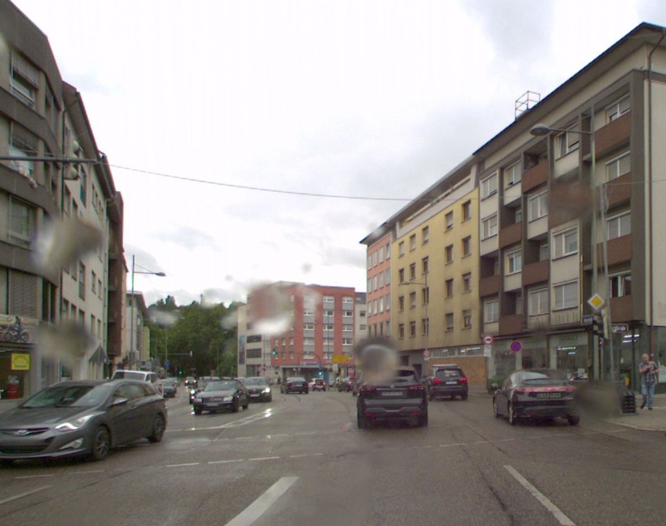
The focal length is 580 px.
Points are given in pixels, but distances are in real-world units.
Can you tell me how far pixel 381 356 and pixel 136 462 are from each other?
5671 centimetres

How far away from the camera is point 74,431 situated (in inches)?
406

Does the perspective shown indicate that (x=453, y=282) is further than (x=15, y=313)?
Yes

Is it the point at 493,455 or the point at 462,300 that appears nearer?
the point at 493,455

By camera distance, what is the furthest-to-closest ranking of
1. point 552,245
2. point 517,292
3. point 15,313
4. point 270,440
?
1. point 517,292
2. point 552,245
3. point 15,313
4. point 270,440

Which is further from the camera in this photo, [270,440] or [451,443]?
[270,440]

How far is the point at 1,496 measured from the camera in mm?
7609

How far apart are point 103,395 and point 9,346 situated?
13.9 m

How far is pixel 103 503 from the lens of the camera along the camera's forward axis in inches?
270

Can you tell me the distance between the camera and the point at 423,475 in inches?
297

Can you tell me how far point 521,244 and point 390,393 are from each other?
84.2 feet

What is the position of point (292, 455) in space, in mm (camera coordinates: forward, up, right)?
(10015, -3375, -677)

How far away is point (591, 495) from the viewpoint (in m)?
5.95

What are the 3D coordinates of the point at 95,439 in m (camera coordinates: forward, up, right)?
(10.47, -3.11, -4.13)

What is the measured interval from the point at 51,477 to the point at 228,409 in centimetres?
1500

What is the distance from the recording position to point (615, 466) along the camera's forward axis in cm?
751

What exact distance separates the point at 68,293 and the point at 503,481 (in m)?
31.0

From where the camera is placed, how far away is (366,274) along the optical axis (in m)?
71.8

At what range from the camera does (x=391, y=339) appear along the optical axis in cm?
6175

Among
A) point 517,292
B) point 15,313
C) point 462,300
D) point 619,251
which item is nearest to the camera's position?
point 15,313

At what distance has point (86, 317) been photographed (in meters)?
39.8

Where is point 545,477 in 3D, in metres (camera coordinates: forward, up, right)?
(6.98, -2.77, 2.82)

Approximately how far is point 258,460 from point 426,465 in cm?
299
